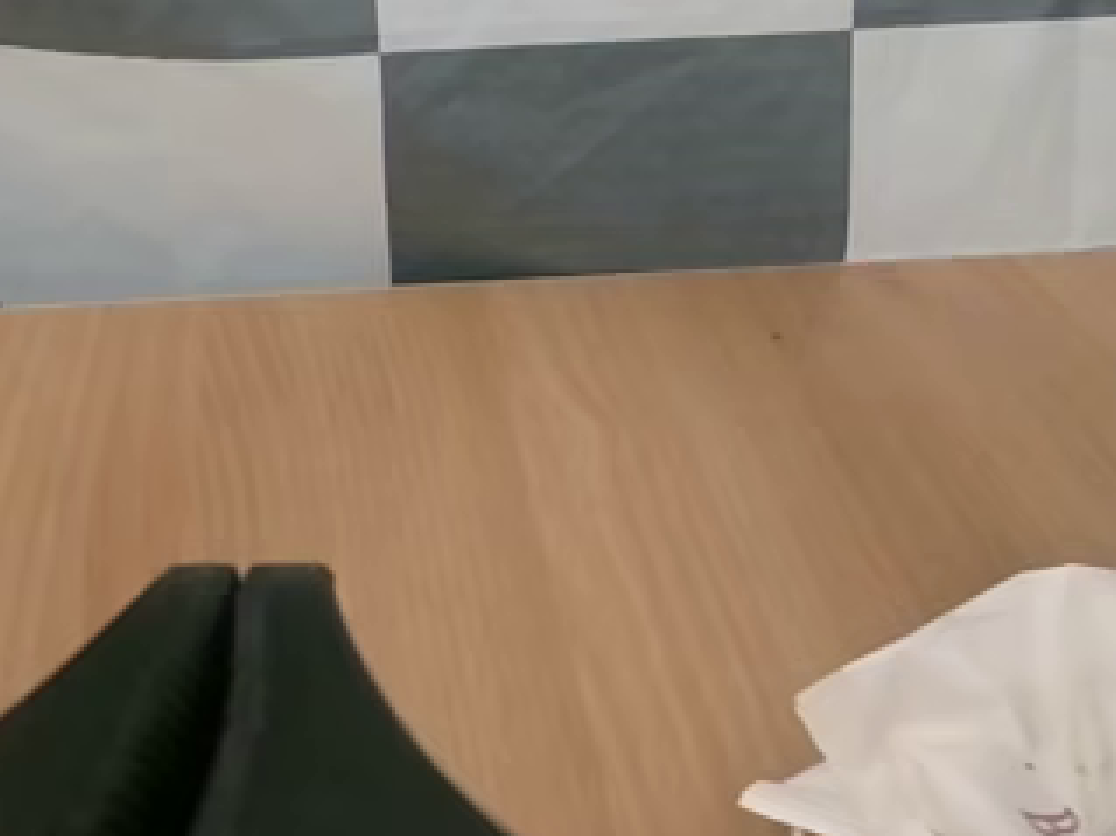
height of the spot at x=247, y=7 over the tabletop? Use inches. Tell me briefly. Its height is 3.5 inches.
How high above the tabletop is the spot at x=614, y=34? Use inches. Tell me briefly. Its height is 3.0 inches.
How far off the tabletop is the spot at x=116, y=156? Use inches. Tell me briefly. It's 1.7 inches up.
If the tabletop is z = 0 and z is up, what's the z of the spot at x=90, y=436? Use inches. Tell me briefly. It's 0.0 inches up.
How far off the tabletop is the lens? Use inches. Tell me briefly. It's 8.9 inches up.
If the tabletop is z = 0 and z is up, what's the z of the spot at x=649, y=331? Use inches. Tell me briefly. Its height is 0.0 inches.
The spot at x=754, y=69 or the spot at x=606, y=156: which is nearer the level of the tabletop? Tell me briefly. The spot at x=606, y=156 is lower.
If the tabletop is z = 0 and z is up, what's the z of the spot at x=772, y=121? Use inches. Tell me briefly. Its height is 1.8 inches.
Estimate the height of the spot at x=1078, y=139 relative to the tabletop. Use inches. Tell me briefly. It's 1.4 inches up.
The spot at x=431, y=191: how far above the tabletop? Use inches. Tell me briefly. It's 1.2 inches up.
